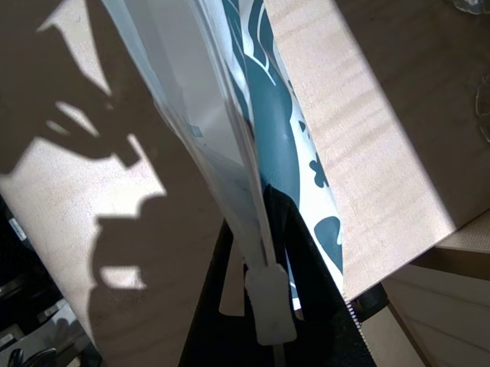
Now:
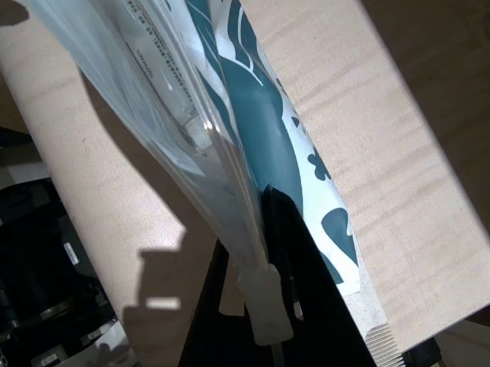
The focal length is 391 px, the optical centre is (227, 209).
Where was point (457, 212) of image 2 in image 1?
[400, 158]
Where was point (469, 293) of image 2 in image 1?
[412, 237]
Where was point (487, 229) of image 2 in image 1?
[429, 173]
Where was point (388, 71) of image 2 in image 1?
[329, 12]
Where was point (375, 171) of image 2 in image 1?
[319, 119]
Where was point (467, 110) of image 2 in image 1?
[408, 53]
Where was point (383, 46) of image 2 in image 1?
out of view
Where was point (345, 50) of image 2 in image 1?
out of view
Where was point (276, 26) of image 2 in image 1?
out of view
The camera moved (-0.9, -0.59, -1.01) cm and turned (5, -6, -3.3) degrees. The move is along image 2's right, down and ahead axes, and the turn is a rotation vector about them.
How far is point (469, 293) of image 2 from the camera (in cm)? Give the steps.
In image 1: (412, 237)
Lens distortion: small
Corrected for the turn = (412, 237) rotated by (-5, 6, 3.3) degrees = (464, 287)
Shift in y = 287 - 293 = -6 px, too small to triangulate
Estimated depth ≈ 21.5 cm
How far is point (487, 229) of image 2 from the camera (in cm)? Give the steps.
In image 1: (429, 173)
Lens distortion: small
Corrected for the turn = (429, 173) rotated by (-5, 6, 3.3) degrees = (484, 220)
Shift in y = 220 - 229 = -9 px, too small to triangulate
Estimated depth ≈ 21.9 cm
